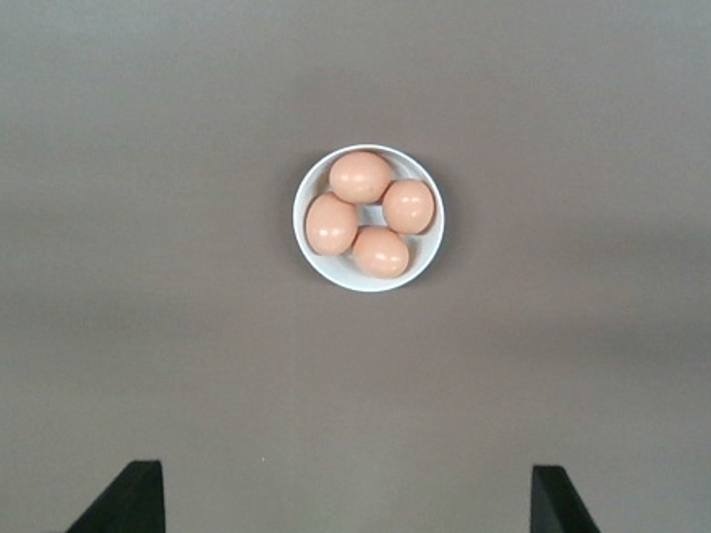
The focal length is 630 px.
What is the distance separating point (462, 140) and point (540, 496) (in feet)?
1.35

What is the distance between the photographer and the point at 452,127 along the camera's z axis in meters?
0.51

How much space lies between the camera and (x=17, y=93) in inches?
21.33

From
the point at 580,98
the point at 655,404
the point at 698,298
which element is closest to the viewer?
the point at 580,98

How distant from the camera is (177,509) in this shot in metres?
0.66

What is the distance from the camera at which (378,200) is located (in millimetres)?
516

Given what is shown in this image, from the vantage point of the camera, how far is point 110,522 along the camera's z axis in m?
0.13

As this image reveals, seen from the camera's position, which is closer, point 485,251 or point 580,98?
point 580,98

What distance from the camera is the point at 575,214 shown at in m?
0.52

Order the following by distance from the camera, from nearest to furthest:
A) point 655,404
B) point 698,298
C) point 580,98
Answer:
point 580,98 < point 698,298 < point 655,404

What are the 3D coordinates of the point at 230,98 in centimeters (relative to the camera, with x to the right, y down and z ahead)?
(-10.3, -14.0, 52.4)

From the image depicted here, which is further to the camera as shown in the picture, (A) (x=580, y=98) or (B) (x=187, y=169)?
(B) (x=187, y=169)

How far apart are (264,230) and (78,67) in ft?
0.67

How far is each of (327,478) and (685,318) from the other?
371mm

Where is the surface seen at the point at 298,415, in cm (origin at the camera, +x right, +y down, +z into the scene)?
(-5.4, 14.3, 61.0)

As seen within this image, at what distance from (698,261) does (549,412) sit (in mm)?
191

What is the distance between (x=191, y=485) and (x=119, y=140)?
1.137ft

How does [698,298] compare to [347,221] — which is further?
[698,298]

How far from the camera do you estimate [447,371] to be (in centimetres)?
58.0

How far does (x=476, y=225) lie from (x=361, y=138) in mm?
123

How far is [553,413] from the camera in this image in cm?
58.2

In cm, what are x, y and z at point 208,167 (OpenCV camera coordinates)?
(-12.6, -8.5, 54.4)

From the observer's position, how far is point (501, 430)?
593 millimetres
